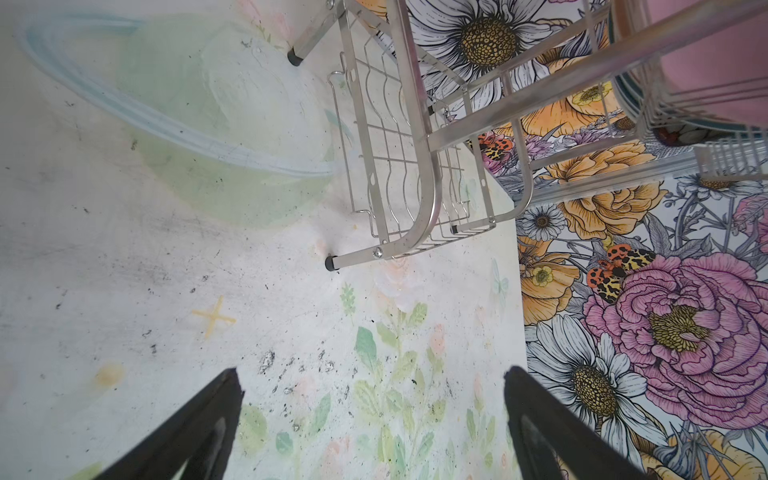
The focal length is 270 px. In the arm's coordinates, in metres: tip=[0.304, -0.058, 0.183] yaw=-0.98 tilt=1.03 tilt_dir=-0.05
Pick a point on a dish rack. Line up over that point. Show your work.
Dish rack: at (422, 211)
Going straight down, the gripper lands at: (215, 349)
Error right in the picture ≈ 0.092 m
Error up in the picture ≈ 0.095 m
Picture right, in the arm's axes = (cos(yaw), sin(yaw)) = (cos(-0.98), sin(-0.98)) = (0.557, -0.830)
Picture up, in the arm's axes = (-sin(yaw), cos(yaw)) = (0.830, 0.557)
Move = error right * picture right + error up * picture up = 0.092 * (0.557, -0.830) + 0.095 * (0.830, 0.557) = (0.130, -0.023) m
Target = tip + move = (0.304, -0.058) + (0.130, -0.023) = (0.434, -0.081) m
Length of the move = sqrt(0.130^2 + (-0.023)^2) = 0.132 m
Lined up to begin with (within 0.02 m)? 0.132 >= 0.02, so no
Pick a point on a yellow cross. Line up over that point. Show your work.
Yellow cross: at (212, 315)
Going straight down, the gripper lands at: (215, 349)
Error right in the picture ≈ -0.005 m
Error up in the picture ≈ 0.024 m
Picture right, in the arm's axes = (cos(yaw), sin(yaw)) = (cos(-0.98), sin(-0.98)) = (0.557, -0.830)
Picture up, in the arm's axes = (-sin(yaw), cos(yaw)) = (0.830, 0.557)
Move = error right * picture right + error up * picture up = -0.005 * (0.557, -0.830) + 0.024 * (0.830, 0.557) = (0.017, 0.018) m
Target = tip + move = (0.304, -0.058) + (0.017, 0.018) = (0.321, -0.040) m
Length of the move = sqrt(0.017^2 + 0.018^2) = 0.025 m
Lined up to begin with (within 0.02 m)? 0.025 >= 0.02, so no
